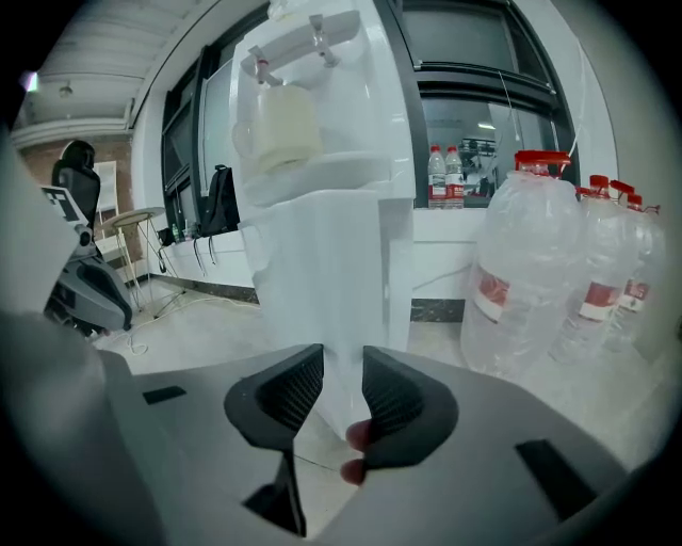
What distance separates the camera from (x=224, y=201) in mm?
807

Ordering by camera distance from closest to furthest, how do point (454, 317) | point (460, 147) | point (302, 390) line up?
1. point (302, 390)
2. point (454, 317)
3. point (460, 147)

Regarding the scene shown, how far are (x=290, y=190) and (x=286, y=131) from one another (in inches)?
2.88

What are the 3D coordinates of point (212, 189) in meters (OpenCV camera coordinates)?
(-0.887, -0.532, 0.867)

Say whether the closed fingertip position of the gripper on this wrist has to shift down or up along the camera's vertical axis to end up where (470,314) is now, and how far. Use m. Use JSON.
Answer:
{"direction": "down", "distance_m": 0.066}

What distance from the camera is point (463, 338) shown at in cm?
35.4

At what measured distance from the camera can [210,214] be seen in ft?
2.813

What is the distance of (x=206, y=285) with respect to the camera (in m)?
0.916

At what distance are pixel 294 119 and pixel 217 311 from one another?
3.044 feet

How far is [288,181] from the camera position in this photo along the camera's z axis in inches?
7.39

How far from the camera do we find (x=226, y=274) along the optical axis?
0.780 m

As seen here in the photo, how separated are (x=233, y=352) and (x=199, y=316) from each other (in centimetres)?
45.0

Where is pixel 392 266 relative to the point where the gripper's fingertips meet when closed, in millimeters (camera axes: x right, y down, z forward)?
(88, -54, 146)

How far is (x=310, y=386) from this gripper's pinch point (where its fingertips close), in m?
0.032

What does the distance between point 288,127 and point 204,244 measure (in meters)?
0.999

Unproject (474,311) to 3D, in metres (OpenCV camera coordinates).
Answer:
(0.321, 0.109, 0.319)

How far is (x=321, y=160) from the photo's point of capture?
16.4 centimetres

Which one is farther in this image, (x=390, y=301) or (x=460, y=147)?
(x=460, y=147)

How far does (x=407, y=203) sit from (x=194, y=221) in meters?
1.751

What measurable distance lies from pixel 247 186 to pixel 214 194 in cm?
101.5

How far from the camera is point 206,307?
76.3cm

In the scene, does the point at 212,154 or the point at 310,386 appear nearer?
the point at 310,386

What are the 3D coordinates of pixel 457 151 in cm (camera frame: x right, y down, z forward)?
(40.9, -40.7, 42.5)

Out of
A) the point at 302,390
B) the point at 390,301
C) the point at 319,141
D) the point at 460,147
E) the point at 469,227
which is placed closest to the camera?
the point at 302,390

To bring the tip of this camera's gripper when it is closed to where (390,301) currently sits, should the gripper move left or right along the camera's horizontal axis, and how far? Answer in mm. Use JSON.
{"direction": "right", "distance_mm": 92}

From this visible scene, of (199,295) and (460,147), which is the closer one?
(460,147)

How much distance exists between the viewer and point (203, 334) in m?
0.542
